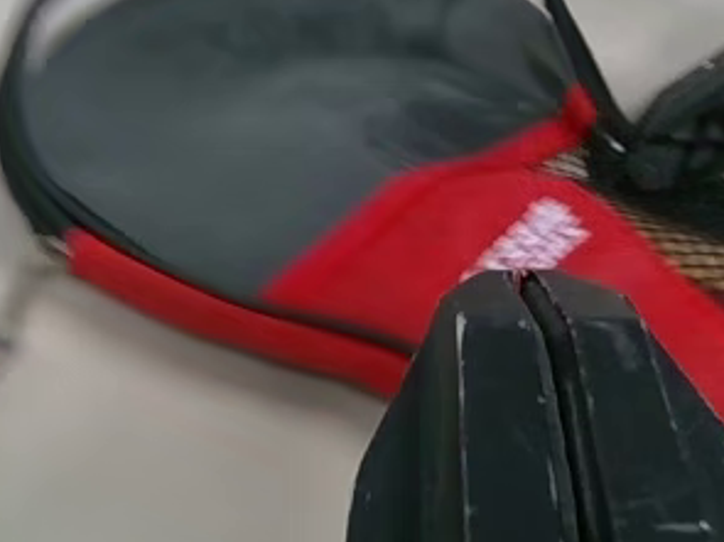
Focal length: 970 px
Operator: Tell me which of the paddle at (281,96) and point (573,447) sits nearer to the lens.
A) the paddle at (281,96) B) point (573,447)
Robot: B)
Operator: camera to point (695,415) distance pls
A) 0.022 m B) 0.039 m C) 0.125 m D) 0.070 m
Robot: D)
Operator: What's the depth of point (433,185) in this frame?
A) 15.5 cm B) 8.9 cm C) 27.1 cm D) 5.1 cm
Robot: C)
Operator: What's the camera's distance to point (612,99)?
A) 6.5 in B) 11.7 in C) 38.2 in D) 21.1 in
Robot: B)
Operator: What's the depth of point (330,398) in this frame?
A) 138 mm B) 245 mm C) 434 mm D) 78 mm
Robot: B)
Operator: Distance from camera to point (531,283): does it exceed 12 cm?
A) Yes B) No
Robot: B)
